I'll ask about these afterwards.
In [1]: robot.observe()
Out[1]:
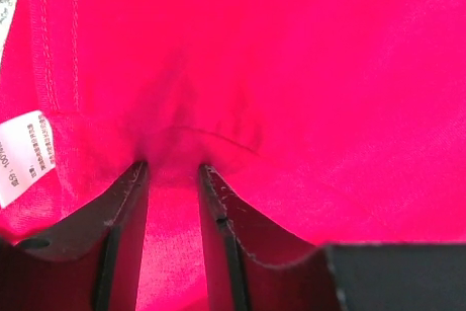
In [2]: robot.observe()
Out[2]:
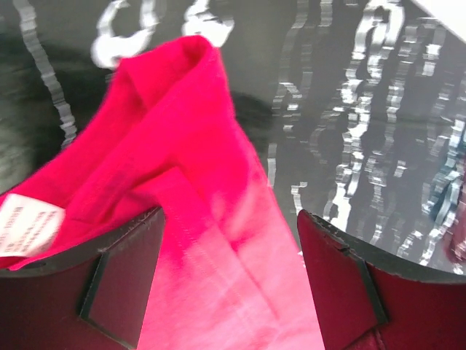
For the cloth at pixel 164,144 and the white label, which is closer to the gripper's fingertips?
the cloth
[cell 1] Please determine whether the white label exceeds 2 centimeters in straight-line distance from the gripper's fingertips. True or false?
true
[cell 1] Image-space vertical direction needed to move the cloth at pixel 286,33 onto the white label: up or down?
down
